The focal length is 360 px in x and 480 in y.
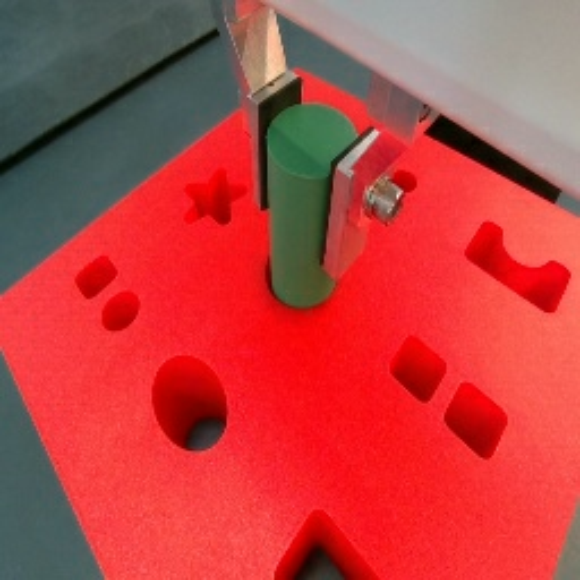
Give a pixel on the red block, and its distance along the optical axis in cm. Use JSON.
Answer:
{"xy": [270, 465], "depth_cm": 12.9}

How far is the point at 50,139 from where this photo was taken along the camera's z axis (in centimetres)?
33.6

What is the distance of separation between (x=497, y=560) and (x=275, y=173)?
0.118 meters

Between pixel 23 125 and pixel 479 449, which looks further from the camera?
pixel 23 125

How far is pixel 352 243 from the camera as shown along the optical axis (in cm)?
12.7

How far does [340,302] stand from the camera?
16.1 centimetres

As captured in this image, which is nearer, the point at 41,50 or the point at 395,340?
the point at 395,340

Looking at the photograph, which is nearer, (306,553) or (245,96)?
(245,96)

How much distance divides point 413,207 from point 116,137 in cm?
27.8

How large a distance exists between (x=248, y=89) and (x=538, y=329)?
0.138 m

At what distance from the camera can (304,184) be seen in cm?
11.7

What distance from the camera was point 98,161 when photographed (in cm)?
31.4

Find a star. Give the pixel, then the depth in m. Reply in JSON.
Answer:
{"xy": [211, 198], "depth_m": 0.214}

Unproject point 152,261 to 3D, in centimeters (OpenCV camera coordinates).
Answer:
(-6.6, -1.2, 18.1)

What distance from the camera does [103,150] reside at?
32.2cm

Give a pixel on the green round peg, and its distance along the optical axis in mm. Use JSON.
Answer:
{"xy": [302, 209], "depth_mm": 123}

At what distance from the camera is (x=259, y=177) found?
0.449 feet

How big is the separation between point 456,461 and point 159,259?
148 mm

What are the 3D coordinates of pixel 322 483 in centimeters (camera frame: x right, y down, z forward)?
(1.4, 5.1, 12.5)

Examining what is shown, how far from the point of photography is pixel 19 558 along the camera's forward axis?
0.541 feet
